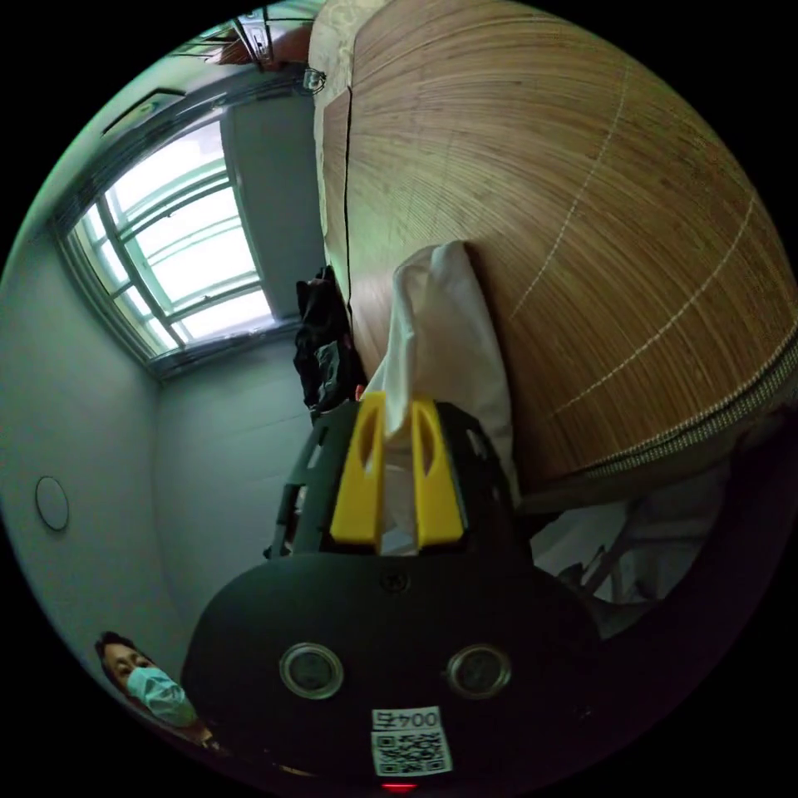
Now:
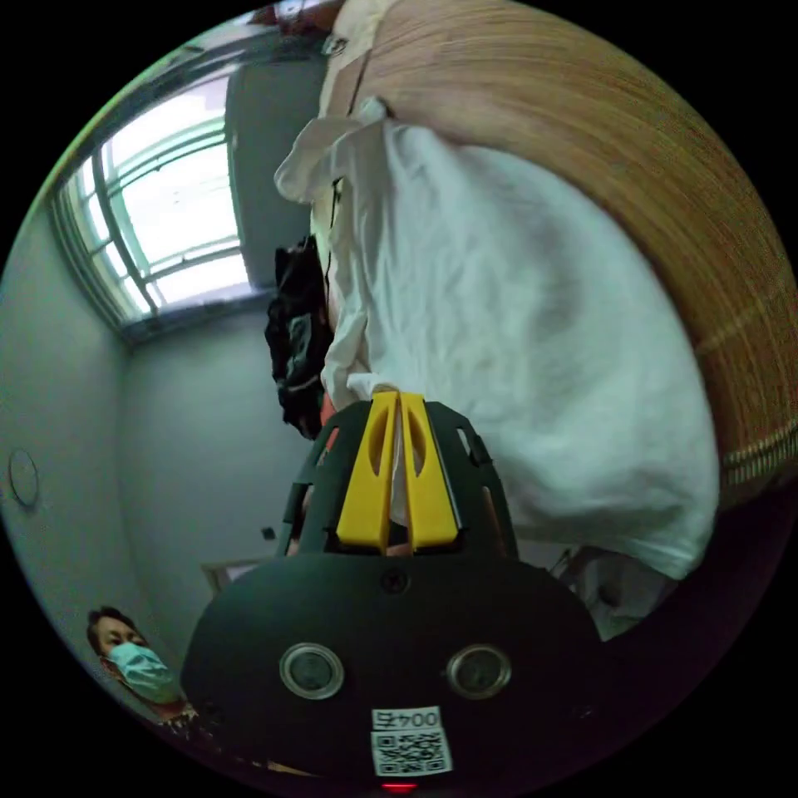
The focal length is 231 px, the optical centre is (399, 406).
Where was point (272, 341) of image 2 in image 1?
[301, 369]
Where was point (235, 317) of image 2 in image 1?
[261, 348]
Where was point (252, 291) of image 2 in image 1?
[275, 323]
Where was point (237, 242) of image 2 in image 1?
[256, 277]
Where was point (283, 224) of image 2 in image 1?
[297, 258]
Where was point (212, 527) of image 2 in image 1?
[249, 549]
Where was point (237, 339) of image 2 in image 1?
[265, 369]
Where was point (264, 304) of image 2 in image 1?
[290, 335]
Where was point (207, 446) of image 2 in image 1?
[242, 472]
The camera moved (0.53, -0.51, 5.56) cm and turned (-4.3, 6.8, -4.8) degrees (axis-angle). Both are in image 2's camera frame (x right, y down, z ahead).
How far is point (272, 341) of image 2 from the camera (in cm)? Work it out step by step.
Match in image 1: (301, 369)
Lens distortion: too large to triangulate
Depth ≈ 131.4 cm
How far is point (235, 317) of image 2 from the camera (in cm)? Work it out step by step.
Match in image 1: (261, 348)
Lens distortion: too large to triangulate
Depth ≈ 280.2 cm
